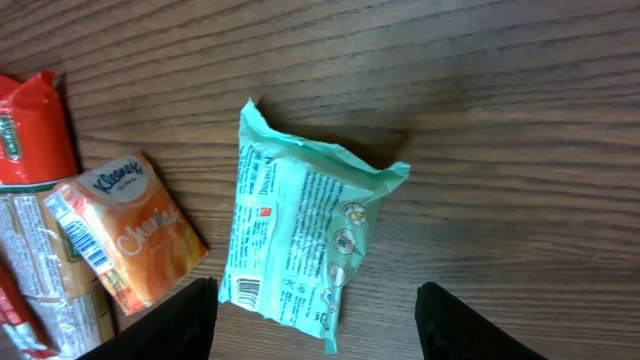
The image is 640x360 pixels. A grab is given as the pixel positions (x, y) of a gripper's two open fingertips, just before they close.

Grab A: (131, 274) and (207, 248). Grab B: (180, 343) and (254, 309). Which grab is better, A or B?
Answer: A

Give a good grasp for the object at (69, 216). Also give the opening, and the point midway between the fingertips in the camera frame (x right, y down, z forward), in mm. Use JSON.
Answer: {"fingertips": [[99, 151], [174, 290]], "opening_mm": 90, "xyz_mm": [-102, 26, 184]}

